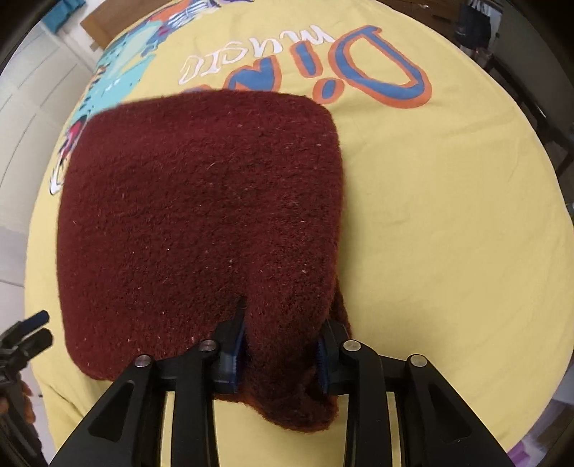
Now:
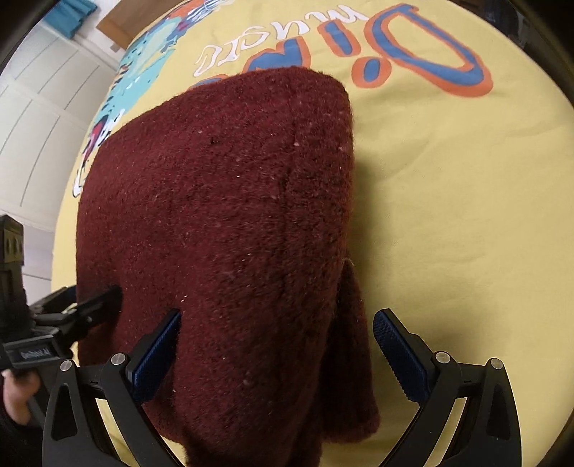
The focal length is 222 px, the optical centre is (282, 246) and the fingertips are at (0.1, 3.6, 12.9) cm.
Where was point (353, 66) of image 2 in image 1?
[315, 86]
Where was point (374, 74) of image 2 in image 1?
[330, 92]
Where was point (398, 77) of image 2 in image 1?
[348, 95]
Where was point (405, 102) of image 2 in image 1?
[352, 115]
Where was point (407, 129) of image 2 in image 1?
[353, 136]
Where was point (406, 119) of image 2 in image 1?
[353, 128]
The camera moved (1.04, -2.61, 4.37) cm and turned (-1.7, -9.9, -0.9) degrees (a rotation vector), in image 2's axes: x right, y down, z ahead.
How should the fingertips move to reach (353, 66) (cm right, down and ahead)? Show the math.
In image 1: (315, 86)
Lens distortion: too large to triangulate
Depth by eye ≈ 13.3 cm
Right of the camera ≈ 5.9 cm
Down from the camera ≈ -14.9 cm
From the fingertips = (right, down, depth) - fingertips = (5.9, -14.9, 13.3) - (0.1, 3.6, 12.9) = (5.8, -18.5, 0.4) cm
Would closing now pinch that exact spot? no
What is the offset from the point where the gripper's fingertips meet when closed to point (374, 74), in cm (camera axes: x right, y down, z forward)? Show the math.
In image 1: (330, 92)
Lens distortion: too large to triangulate
Depth by eye ≈ 12.3 cm
Right of the camera ≈ 7.1 cm
Down from the camera ≈ -13.3 cm
From the fingertips = (right, down, depth) - fingertips = (7.1, -13.3, 12.3) - (0.1, 3.6, 12.9) = (7.0, -16.9, -0.6) cm
Would closing now pinch that exact spot? no
